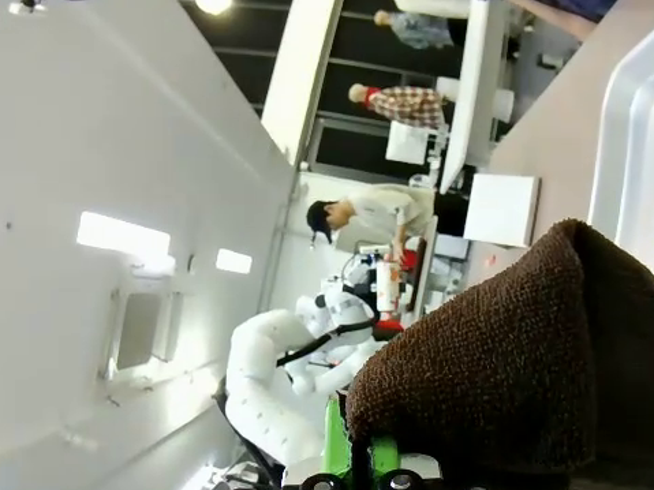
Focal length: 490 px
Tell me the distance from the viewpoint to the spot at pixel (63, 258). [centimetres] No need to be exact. 228cm.
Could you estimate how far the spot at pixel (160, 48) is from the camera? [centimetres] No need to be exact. 274cm.
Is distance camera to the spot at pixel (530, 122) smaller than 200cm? Yes.
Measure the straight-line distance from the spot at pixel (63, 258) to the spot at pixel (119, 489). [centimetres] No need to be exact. 180cm.
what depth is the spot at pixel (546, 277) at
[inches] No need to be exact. 5in.
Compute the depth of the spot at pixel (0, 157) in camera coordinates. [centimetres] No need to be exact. 173cm.
